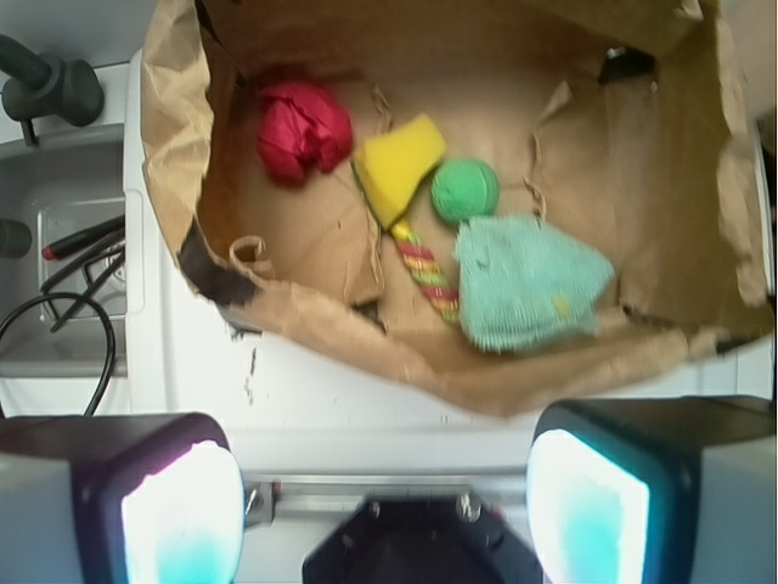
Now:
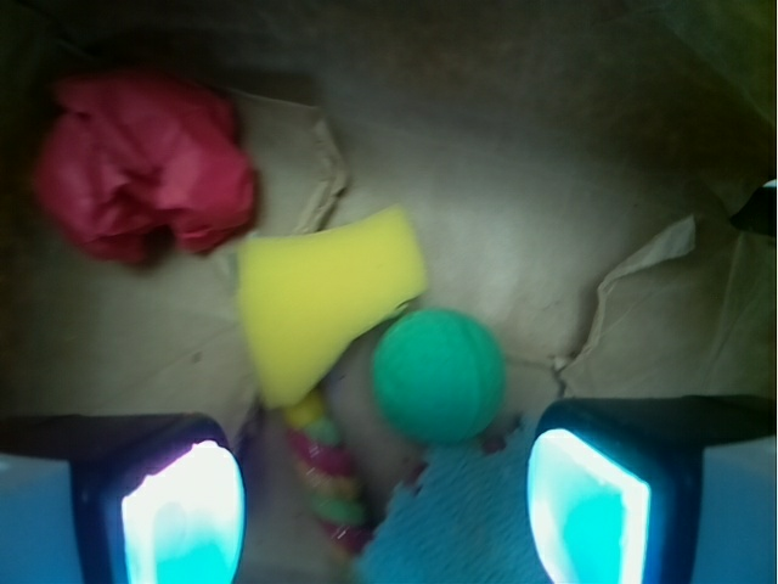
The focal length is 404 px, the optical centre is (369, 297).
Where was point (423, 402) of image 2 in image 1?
[461, 194]
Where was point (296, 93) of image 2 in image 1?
[354, 80]
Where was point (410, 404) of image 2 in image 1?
[455, 198]
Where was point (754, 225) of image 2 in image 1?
[612, 79]
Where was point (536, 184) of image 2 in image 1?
[487, 93]
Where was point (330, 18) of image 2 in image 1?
[368, 38]
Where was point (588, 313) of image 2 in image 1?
[535, 151]
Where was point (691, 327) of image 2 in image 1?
[593, 143]
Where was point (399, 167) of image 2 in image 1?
[415, 104]
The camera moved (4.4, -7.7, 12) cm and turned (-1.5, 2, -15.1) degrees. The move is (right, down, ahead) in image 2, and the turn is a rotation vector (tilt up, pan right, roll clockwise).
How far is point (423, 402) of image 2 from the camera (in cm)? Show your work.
In image 1: (461, 194)
Lens distortion: small
Corrected for the turn = (461, 194) rotated by (1.5, -2, 15.1) degrees = (472, 209)
Disparity in y = 209 − 402 = -193 px
Pixels from centre = 209 − 297 = -88 px
Depth = (focal length × move down − pixels from centre × move ahead) / disparity = (404 × (-7.7) − (-88) × 12) / (-193) = (-3110.8 − (-1056)) / (-193) = -2054.8 / (-193) = 10.6 cm
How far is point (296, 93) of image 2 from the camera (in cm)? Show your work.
In image 1: (354, 80)
Lens distortion: small
Corrected for the turn = (354, 80) rotated by (1.5, -2, 15.1) degrees = (399, 68)
Disparity in x = 399 − 296 = 103 px
Pixels from centre = 399 − 369 = 30 px
Depth = (focal length × move right − pixels from centre × move ahead) / disparity = (404 × 4.4 − 30 × 12) / 103 = (1777.6 − 360) / 103 = 1417.6 / 103 = 13.8 cm
